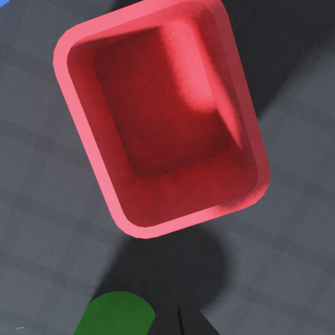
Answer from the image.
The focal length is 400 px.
Give the depth of the spot at column 281, row 67 relative to the camera. Measure in centimetres.

Depth: 24.0 centimeters.

What distance separates the bin @ column 164, row 114 from the camera (centimetres)?

I'd estimate 24.1 centimeters.

How far does the spot at column 124, row 331 lie from the point of view of this shot (centimetres)?

Depth: 22.4 centimeters.

Can you tell how far the spot at column 85, row 298 is from the camera (centimetres)?

The depth is 27.4 centimeters.

From where this photo was taken, how far away is the spot at column 10, row 94 (centimetres)?

Around 23.7 centimeters.

